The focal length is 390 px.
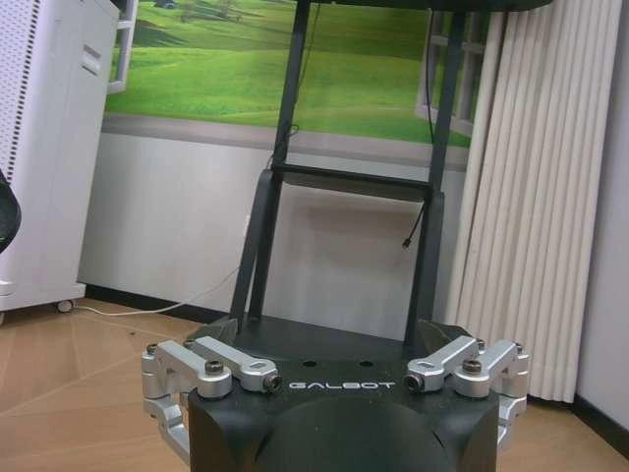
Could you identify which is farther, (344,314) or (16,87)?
(344,314)

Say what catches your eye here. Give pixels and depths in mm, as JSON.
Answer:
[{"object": "TV stand", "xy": [356, 183], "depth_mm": 1121}]

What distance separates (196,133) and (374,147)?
689 mm

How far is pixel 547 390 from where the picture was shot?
3.551 feet

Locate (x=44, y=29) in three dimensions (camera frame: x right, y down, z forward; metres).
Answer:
(-0.717, -0.570, 1.039)

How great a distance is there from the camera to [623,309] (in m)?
0.96

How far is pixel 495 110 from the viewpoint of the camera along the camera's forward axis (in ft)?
3.79

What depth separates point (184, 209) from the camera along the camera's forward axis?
1491 millimetres

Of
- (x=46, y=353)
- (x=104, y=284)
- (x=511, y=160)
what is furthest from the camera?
(x=104, y=284)

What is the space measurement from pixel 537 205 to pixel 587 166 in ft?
0.56

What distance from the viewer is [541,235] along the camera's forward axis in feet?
3.66

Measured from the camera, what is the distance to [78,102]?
3.876 ft

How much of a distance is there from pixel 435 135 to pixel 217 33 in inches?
36.56

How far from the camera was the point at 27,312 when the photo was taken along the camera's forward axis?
1240 mm

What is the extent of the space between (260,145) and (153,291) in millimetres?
708

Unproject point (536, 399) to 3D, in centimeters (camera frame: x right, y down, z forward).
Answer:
(69.5, 49.4, 115.5)

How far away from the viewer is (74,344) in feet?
3.42

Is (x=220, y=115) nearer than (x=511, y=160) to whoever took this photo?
No
